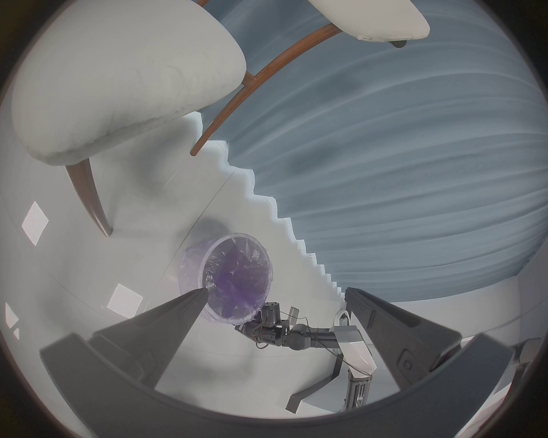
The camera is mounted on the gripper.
Q1. How far back from the lens is the point at column 316, row 246?
A1. About 101.9 cm from the camera.

Q2. Which is the more distant of the point at column 388, row 249 and the point at column 168, row 285?
A2. The point at column 388, row 249.

Q3. Which is nearer to the camera, would you say: the point at column 187, row 209 or the point at column 296, row 188?
A3. It looks like the point at column 187, row 209 is nearer.

Q4. Tell me if the point at column 182, row 182 is nearer to the camera than 90 cm.
A4. yes

Q5. distance the point at column 296, row 188 and the point at column 187, row 209
A5. I get 51.6 cm.

Q6. Next, the distance between the point at column 182, row 182 and the point at column 316, row 246.
A6. That's roughly 90.0 cm.

Q7. In this photo, does the point at column 159, row 113 lie less than 7 cm from the point the shot was taken from?
A7. no

Q8. Next, the distance between the point at column 168, row 285 and the point at column 388, row 249.
A8. 117.0 cm

